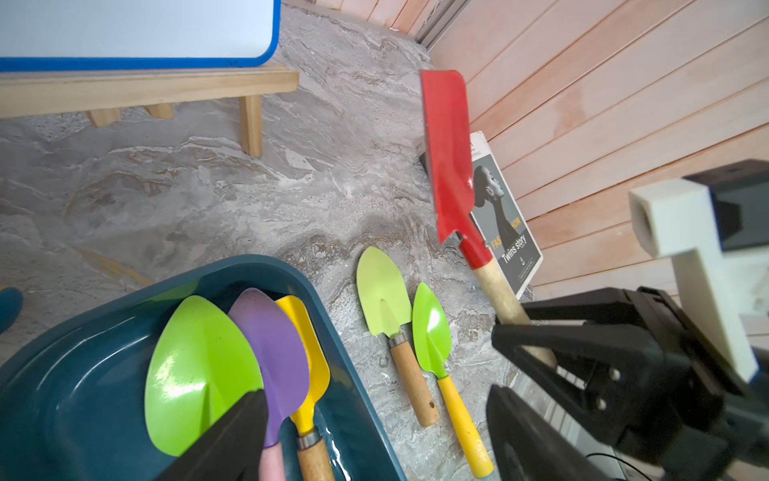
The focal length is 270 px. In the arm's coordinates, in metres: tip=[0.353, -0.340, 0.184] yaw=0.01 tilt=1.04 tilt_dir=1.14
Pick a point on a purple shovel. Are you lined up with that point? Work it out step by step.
Purple shovel: pixel (262, 321)
Where the gripper would land if lowered straight down: (256, 385)
Offset right in the image: about -0.011 m, ignoring height (the point only appears right of the landing spot because of the viewpoint)
Offset up in the image: about 0.043 m
Image right, in the arm's axes = (cos(yaw), sin(yaw)) = (cos(0.01), sin(0.01)) = (1.000, 0.010)
Image up, in the arm's axes = (-sin(yaw), cos(yaw)) = (-0.010, 1.000)
Move = offset right * image right + offset up * image up = -0.011 * (1.000, 0.010) + 0.043 * (-0.010, 1.000) = (-0.011, 0.043) m
New position = tip + move = (0.353, -0.340) + (-0.011, 0.043) = (0.342, -0.297) m
Length of the move = sqrt((-0.011)^2 + 0.043^2) = 0.044 m
Lined up (within 0.02 m)? 0.044 >= 0.02, so no
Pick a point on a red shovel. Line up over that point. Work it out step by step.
Red shovel: pixel (447, 119)
Where the gripper would land if lowered straight down: (256, 385)
Offset right in the image: about 0.038 m
Offset up in the image: about 0.136 m
Image right, in the arm's axes = (cos(yaw), sin(yaw)) = (cos(0.01), sin(0.01)) = (1.000, 0.010)
Image up, in the arm's axes = (-sin(yaw), cos(yaw)) = (-0.010, 1.000)
Move = offset right * image right + offset up * image up = 0.038 * (1.000, 0.010) + 0.136 * (-0.010, 1.000) = (0.037, 0.136) m
New position = tip + move = (0.353, -0.340) + (0.037, 0.136) = (0.390, -0.204) m
Length of the move = sqrt(0.037^2 + 0.136^2) = 0.141 m
Lined up to begin with (within 0.02 m)? 0.141 >= 0.02, so no
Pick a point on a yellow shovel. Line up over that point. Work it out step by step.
Yellow shovel: pixel (313, 455)
Where the gripper would land if lowered straight down: (256, 385)
Offset right in the image: about 0.046 m
Offset up in the image: about -0.046 m
Image right, in the arm's axes = (cos(yaw), sin(yaw)) = (cos(0.01), sin(0.01)) = (1.000, 0.010)
Image up, in the arm's axes = (-sin(yaw), cos(yaw)) = (-0.010, 1.000)
Move = offset right * image right + offset up * image up = 0.046 * (1.000, 0.010) + (-0.046) * (-0.010, 1.000) = (0.046, -0.046) m
New position = tip + move = (0.353, -0.340) + (0.046, -0.046) = (0.399, -0.386) m
Length of the move = sqrt(0.046^2 + (-0.046)^2) = 0.065 m
Lined up to begin with (within 0.02 m)? 0.065 >= 0.02, so no
